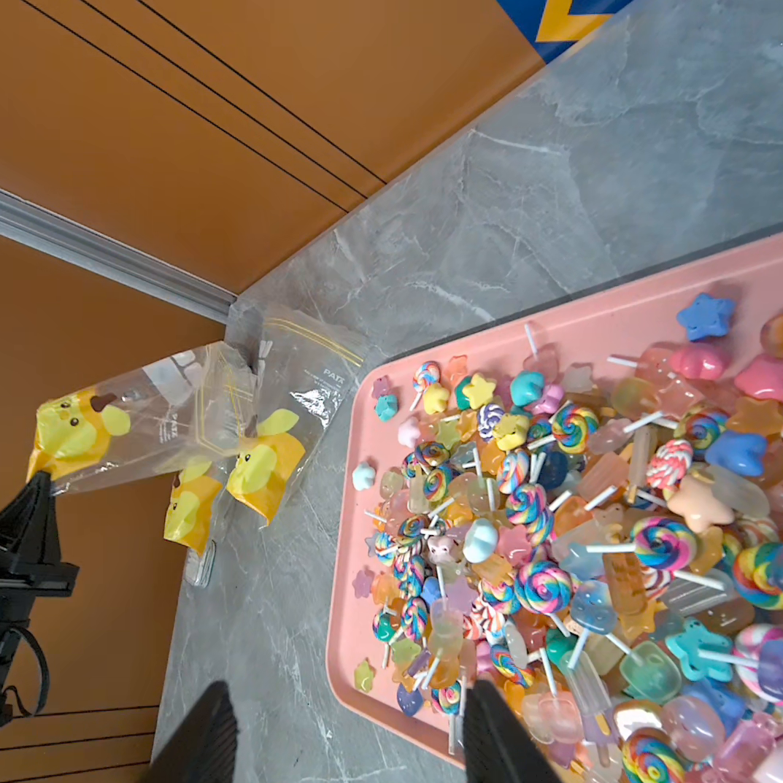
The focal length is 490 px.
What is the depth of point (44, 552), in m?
0.446
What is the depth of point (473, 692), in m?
0.089
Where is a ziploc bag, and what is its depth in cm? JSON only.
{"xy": [307, 363], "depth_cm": 52.2}
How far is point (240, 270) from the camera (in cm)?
79.6
